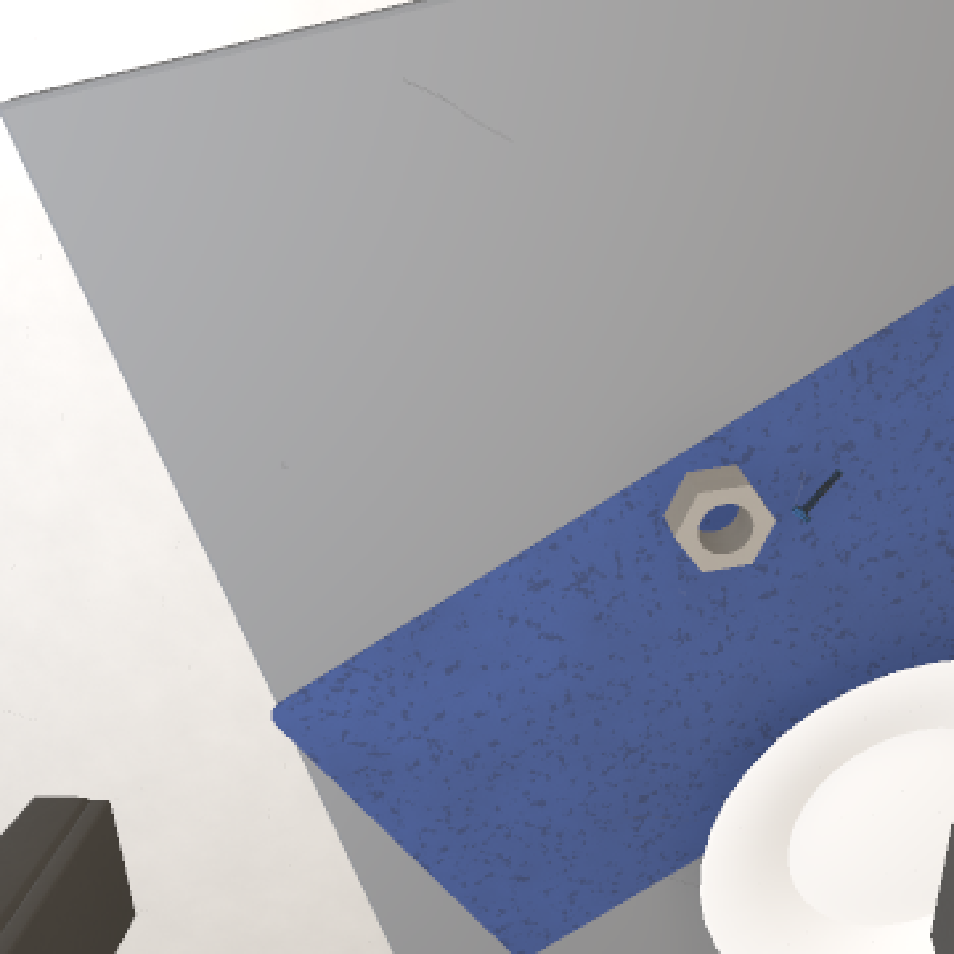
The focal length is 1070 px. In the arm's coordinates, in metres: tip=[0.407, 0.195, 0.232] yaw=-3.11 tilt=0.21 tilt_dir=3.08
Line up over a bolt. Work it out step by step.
Bolt: at (817, 496)
Going straight down, the gripper lands at: (438, 239)
Error right in the picture ≈ 0.157 m
Error up in the picture ≈ -0.116 m
Picture right, in the arm's axes = (cos(yaw), sin(yaw)) = (cos(-3.11), sin(-3.11)) = (-1.000, -0.032)
Picture up, in the arm's axes = (-sin(yaw), cos(yaw)) = (0.032, -1.000)
Move = error right × picture right + error up × picture up = 0.157 × (-1.000, -0.032) + (-0.116) × (0.032, -1.000) = (-0.161, 0.111) m
New position = tip + move = (0.407, 0.195) + (-0.161, 0.111) = (0.246, 0.306) m
Distance to move = √((-0.161)² + 0.111²) = 0.196 m
Lined up already (within 0.02 m)? 0.196 ≥ 0.02, so no
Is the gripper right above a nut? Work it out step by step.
Nut: at (732, 536)
Going straight down, the gripper lands at: (438, 239)
Error right in the picture ≈ 0.118 m
Error up in the picture ≈ -0.130 m
Picture right, in the arm's axes = (cos(yaw), sin(yaw)) = (cos(-3.11), sin(-3.11)) = (-1.000, -0.032)
Picture up, in the arm's axes = (-sin(yaw), cos(yaw)) = (0.032, -1.000)
Move = error right × picture right + error up × picture up = 0.118 × (-1.000, -0.032) + (-0.130) × (0.032, -1.000) = (-0.122, 0.126) m
New position = tip + move = (0.407, 0.195) + (-0.122, 0.126) = (0.285, 0.321) m
Distance to move = √((-0.122)² + 0.126²) = 0.175 m
Lined up (within 0.02 m)? 0.175 ≥ 0.02, so no
